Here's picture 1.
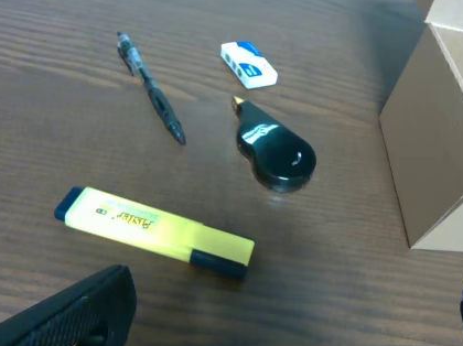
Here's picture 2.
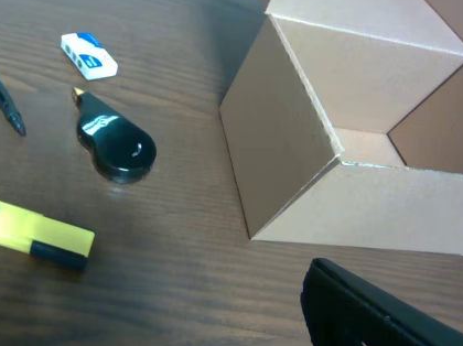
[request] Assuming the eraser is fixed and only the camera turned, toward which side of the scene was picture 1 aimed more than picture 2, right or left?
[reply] left
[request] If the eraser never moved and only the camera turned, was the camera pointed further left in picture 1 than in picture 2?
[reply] yes
